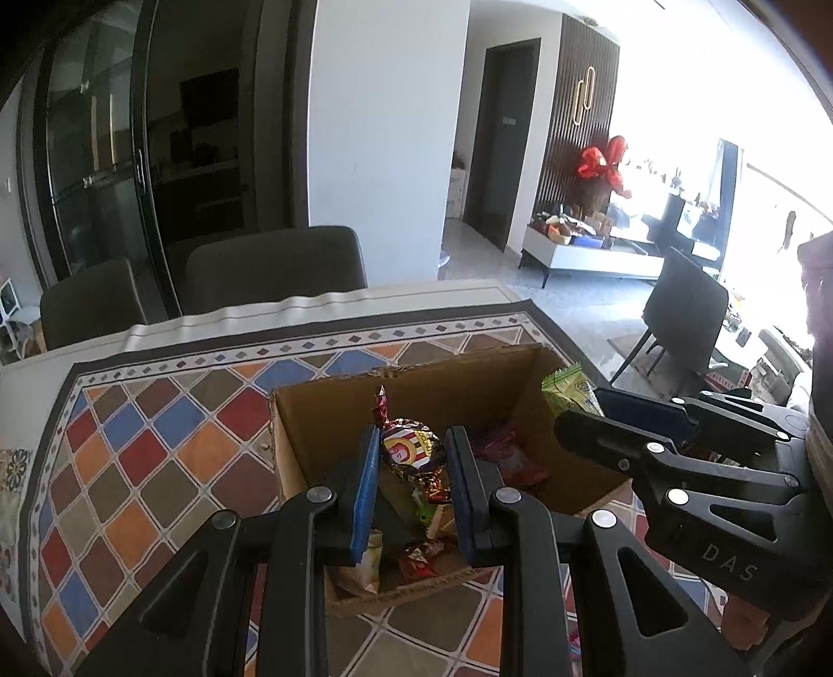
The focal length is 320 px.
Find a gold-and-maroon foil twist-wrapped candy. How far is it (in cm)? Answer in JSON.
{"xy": [412, 450], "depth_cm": 11.6}
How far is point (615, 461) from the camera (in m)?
0.099
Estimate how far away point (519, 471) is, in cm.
29.5
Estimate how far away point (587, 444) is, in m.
0.114
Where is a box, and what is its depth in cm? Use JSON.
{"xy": [319, 419], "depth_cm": 23.6}
